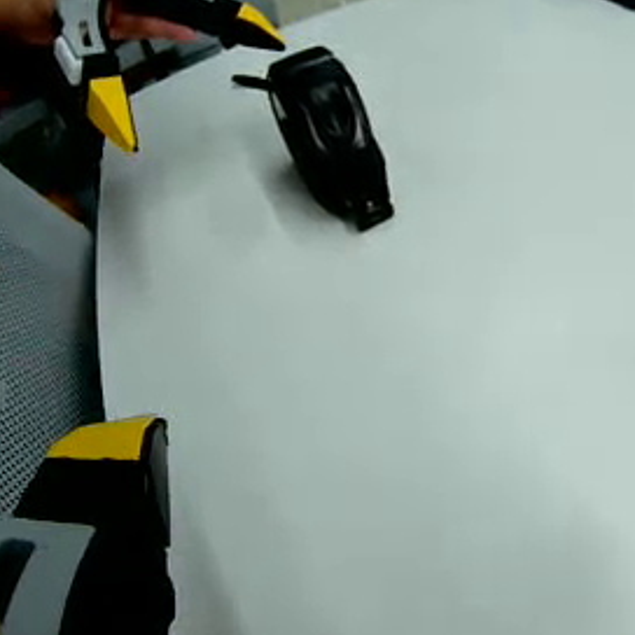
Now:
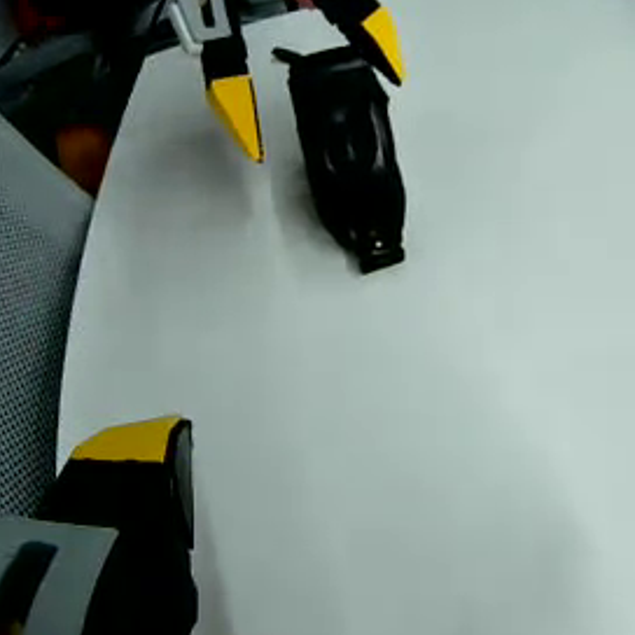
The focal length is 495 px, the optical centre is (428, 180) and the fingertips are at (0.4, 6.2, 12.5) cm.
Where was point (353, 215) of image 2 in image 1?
[344, 187]
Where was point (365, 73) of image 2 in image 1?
[332, 63]
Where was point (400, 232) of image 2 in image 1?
[387, 192]
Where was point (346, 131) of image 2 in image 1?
[330, 109]
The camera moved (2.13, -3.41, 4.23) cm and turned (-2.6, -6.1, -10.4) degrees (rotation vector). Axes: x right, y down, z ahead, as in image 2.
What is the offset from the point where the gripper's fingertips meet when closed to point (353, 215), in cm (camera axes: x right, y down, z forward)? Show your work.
Same point in image 1: (344, 187)
Lens distortion: small
Without the rotation = (344, 187) rotated by (2.6, 6.1, 10.4) degrees = (399, 154)
Shift in y = 154 − 215 = -61 px
Pixels from centre = 154 − 180 = -26 px
Depth = (focal length × move down − pixels from centre × move ahead) / shift = (495 × (-3.41) − (-26) × 4.23) / (-61) = (-1687.95 − (-109.98)) / (-61) = -1577.97 / (-61) = 25.9 cm
Right of the camera = (x − centre x) × depth / focal length = (353 − 428) × 25.9 / 495 = -3.9 cm
Down from the camera = (y − centre y) × depth / focal length = (215 − 180) × 25.9 / 495 = 1.8 cm
From the fingertips = (right, down, depth) − fingertips = (-3.9, 1.8, 25.9) − (0.4, 6.2, 12.5) = (-4.3, -4.4, 13.4) cm
Is that point where the fingertips would close? no
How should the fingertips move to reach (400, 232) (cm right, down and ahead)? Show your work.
Same point in image 1: (387, 192)
Lens distortion: small
Without the rotation = (387, 192) rotated by (2.6, 6.1, 10.4) degrees = (440, 167)
Shift in y = 167 − 232 = -65 px
Pixels from centre = 167 − 180 = -13 px
Depth = (focal length × move down − pixels from centre × move ahead) / shift = (495 × (-3.41) − (-13) × 4.23) / (-65) = (-1687.95 − (-54.99)) / (-65) = -1632.96 / (-65) = 25.1 cm
Right of the camera = (x − centre x) × depth / focal length = (400 − 428) × 25.1 / 495 = -1.4 cm
Down from the camera = (y − centre y) × depth / focal length = (232 − 180) × 25.1 / 495 = 2.6 cm
From the fingertips = (right, down, depth) − fingertips = (-1.4, 2.6, 25.1) − (0.4, 6.2, 12.5) = (-1.8, -3.6, 12.6) cm
Is that point where the fingertips would close? no
